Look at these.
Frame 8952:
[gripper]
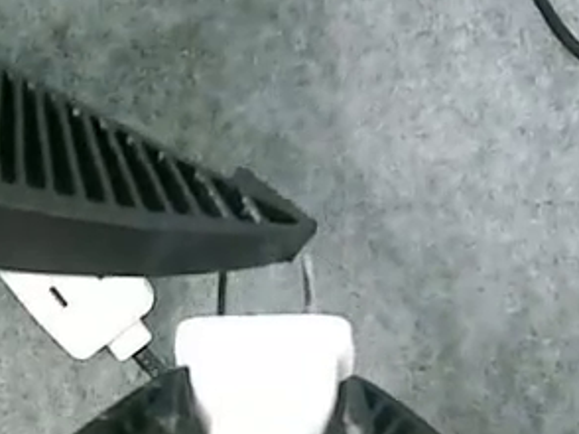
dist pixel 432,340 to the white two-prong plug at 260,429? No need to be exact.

roughly 18 cm

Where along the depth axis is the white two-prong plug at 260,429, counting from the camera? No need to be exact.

roughly 13 cm

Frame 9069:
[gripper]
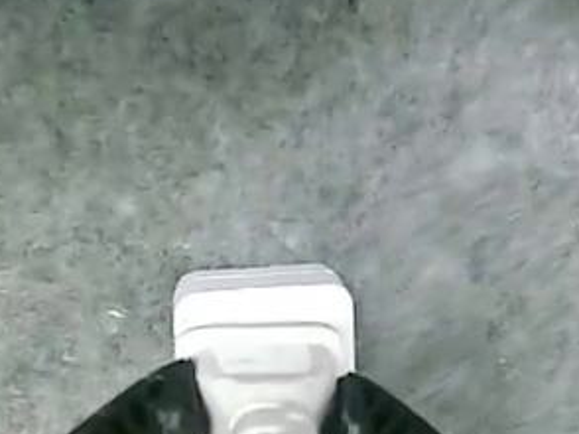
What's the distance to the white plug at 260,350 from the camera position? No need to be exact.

roughly 13 cm

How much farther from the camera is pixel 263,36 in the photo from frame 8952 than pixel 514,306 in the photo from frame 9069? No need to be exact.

10 cm

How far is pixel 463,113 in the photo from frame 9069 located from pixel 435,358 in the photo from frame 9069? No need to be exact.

roughly 5 cm

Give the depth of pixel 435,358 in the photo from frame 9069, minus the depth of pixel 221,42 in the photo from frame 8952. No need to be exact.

-10 cm

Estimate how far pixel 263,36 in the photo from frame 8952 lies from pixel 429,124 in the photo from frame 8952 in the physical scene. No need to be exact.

roughly 6 cm

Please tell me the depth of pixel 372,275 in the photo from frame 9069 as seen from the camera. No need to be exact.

roughly 17 cm

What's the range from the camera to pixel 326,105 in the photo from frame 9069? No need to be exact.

roughly 16 cm

